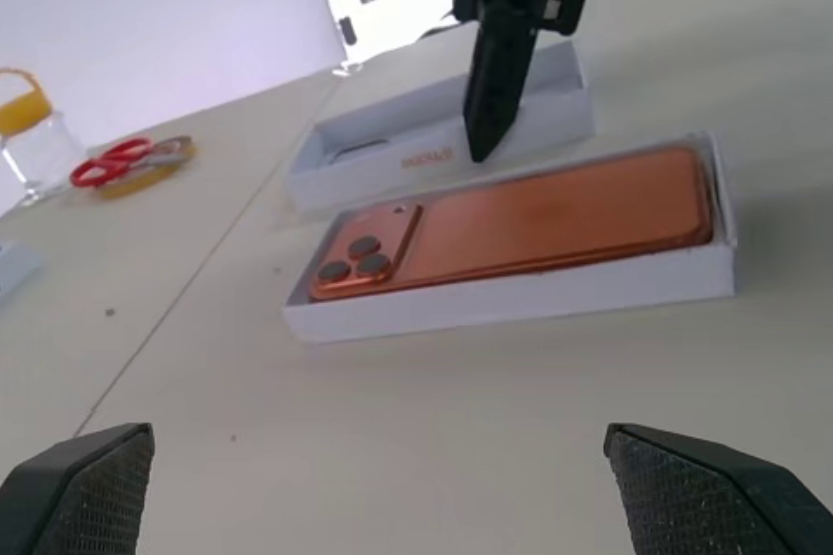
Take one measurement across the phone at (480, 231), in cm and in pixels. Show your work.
True size ≈ 15.7 cm
Edges: (324, 258), (708, 192)
Size in the image = √((708 − 324)² + (258 − 192)²) = 390 px
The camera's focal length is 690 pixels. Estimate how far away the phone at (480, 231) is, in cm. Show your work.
Distance from the camera = focal length × true size / size in the image = 690 × 15.7 / 390 = 27.8 cm
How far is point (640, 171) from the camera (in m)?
0.27
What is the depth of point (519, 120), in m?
0.36
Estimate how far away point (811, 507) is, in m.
0.07
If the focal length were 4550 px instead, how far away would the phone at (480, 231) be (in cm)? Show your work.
Distance from the camera = focal length × true size / size in the image = 4550 × 15.7 / 390 = 183.2 cm
